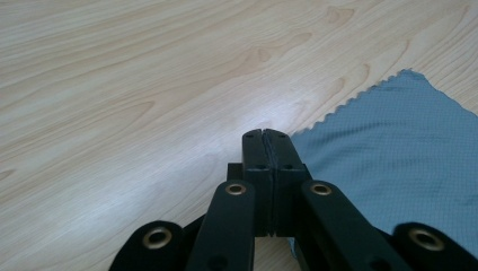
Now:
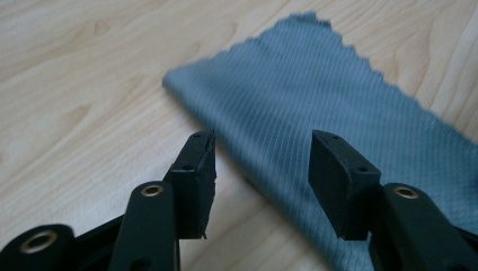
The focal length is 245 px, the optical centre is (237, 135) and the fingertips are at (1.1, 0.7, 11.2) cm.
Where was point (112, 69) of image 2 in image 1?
[281, 93]
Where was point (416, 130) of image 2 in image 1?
out of view
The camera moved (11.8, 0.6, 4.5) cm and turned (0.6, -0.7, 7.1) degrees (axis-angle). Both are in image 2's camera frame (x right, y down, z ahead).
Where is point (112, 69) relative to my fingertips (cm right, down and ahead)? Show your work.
In image 1: (281, 93)
Lens distortion: small
Without the rotation = (281, 93) rotated by (-0.6, 0.7, -7.1) degrees = (279, 90)
Disparity in x = 279 - 112 = 167 px
Pixels from centre = 279 - 237 = 42 px
Depth = (focal length * move right - pixels from centre * move ahead) / disparity = (245 * 11.8 - 42 * 4.5) / 167 = (2891 - 189) / 167 = 2702 / 167 = 16.2 cm
Right of the camera = (x - centre x) * depth / focal length = (112 - 237) * 16.2 / 245 = -8.3 cm
Down from the camera = (y - centre y) * depth / focal length = (69 - 135) * 16.2 / 245 = -4.4 cm
From the fingertips = (right, down, depth) - fingertips = (-8.3, -4.4, 16.2) - (1.1, 0.7, 11.2) = (-9.4, -5.1, 5.0) cm
Would the fingertips close on that exact spot? no
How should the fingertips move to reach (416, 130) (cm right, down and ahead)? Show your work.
In image 1: out of view, so can't triangulate
Depth by eye: about 14.2 cm
Right of the camera = (x - centre x) * depth / focal length = (416 - 237) * 14.2 / 245 = 10.4 cm
Down from the camera = (y - centre y) * depth / focal length = (130 - 135) * 14.2 / 245 = -0.3 cm
From the fingertips = (right, down, depth) - fingertips = (10.4, -0.3, 14.2) - (1.1, 0.7, 11.2) = (9.3, -1.0, 3.0) cm
Would the fingertips close on that exact spot? no
